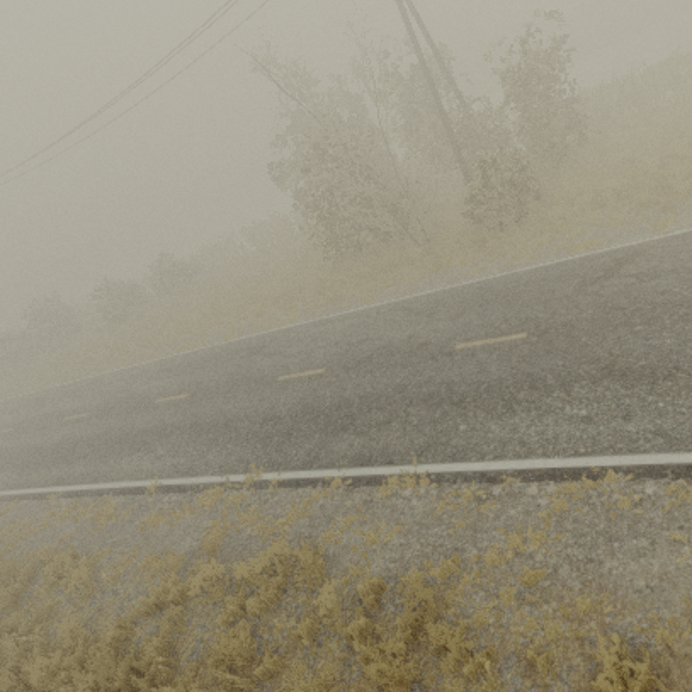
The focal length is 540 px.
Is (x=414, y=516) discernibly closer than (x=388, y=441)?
Yes

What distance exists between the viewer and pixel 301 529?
1070 cm

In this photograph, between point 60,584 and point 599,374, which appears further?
point 60,584

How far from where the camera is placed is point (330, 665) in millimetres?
7903

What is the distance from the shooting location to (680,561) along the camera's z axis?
6.50 meters

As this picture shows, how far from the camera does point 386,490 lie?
10310 millimetres

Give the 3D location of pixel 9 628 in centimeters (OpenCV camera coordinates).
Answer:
(-681, 566, 1279)

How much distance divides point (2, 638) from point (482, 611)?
35.5 ft

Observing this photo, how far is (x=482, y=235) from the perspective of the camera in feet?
58.9

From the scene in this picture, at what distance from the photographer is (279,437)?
532 inches

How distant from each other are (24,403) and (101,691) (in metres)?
23.2

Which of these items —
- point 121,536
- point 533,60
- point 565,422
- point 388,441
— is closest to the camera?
point 565,422

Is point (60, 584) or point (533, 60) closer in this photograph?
point (60, 584)

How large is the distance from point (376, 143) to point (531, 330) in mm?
11026

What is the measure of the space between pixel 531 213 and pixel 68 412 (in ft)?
65.5

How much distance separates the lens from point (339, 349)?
16.0m

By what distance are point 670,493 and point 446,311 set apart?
8.14 m

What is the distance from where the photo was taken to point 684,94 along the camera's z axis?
20507mm

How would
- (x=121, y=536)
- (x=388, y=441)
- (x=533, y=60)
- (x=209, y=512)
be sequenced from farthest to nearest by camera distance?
(x=533, y=60), (x=121, y=536), (x=209, y=512), (x=388, y=441)

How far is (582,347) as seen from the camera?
10315mm

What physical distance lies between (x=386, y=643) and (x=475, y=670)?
1124 mm

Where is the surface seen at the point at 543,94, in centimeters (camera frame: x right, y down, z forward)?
(707, -903, 1792)

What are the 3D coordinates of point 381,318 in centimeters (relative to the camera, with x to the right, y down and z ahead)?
(114, -90, 1646)
